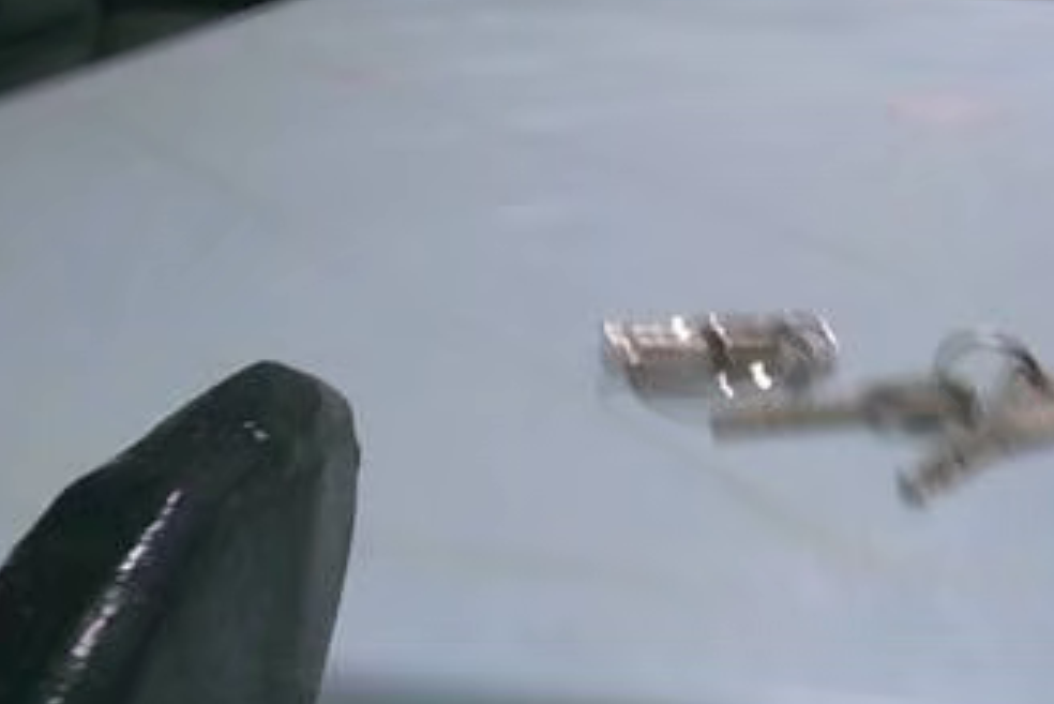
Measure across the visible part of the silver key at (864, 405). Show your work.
Actual size ~ 5.2 cm
Edges: (721, 408), (978, 404)
Size in the image = sqrt((978 - 721)**2 + (408 - 404)**2) = 257 px
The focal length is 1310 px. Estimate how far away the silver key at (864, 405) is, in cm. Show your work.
Distance = focal length * actual size / size in the image = 1310 * 5.2 / 257 = 26.5 cm
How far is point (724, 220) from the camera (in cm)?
38.5
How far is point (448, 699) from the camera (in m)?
0.20
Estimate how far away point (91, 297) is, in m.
0.32
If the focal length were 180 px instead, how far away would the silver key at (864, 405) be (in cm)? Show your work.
Distance = focal length * actual size / size in the image = 180 * 5.2 / 257 = 3.6 cm
